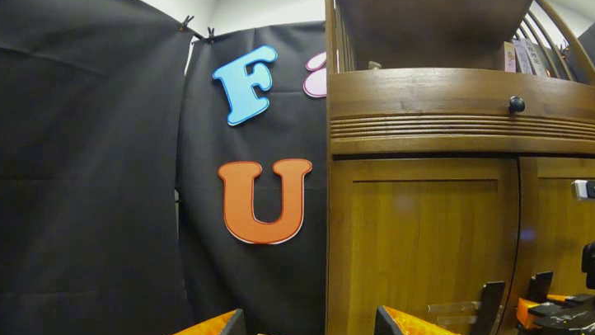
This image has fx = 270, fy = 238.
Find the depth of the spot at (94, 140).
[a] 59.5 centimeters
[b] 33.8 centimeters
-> [a]
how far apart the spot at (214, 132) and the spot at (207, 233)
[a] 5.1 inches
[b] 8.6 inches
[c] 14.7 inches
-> [c]
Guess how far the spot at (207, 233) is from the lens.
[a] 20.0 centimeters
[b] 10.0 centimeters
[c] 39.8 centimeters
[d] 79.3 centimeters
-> [d]
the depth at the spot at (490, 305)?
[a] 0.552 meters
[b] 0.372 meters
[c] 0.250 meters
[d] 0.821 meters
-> [c]
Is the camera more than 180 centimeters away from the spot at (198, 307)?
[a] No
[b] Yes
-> [a]
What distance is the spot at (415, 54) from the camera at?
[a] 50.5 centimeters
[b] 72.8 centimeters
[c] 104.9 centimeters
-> [b]
